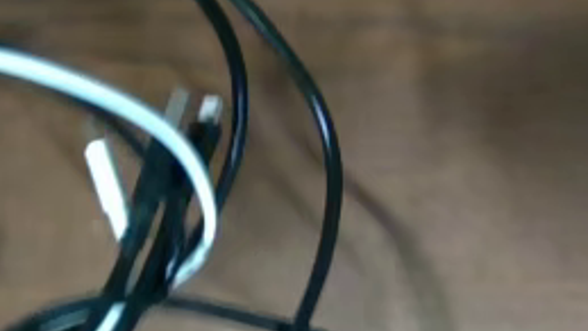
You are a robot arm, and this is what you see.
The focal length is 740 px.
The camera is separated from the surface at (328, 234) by 25.4 centimetres.
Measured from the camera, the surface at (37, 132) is 29.8 centimetres away.
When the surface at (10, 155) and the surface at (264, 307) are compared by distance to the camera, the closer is the surface at (264, 307).
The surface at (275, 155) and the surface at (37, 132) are 10.4 centimetres apart.
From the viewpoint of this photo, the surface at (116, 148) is 28.6 centimetres away.
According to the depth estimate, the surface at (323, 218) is 25.7 centimetres from the camera.
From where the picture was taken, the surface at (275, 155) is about 26.7 centimetres away.
